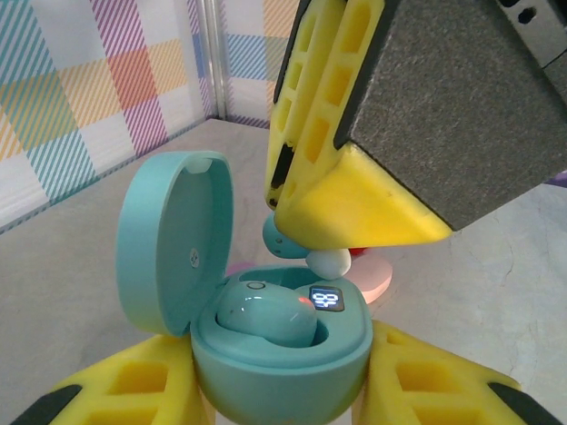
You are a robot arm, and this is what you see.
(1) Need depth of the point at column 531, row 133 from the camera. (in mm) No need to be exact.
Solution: Maybe 69 millimeters.
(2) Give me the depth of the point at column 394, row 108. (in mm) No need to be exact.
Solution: Roughly 62 millimeters from the viewpoint.
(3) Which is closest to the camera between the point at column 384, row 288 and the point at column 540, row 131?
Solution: Pretty sure it's the point at column 540, row 131.
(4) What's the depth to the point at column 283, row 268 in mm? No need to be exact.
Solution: It's about 106 millimeters away.
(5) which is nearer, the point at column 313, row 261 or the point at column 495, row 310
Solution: The point at column 313, row 261 is closest.
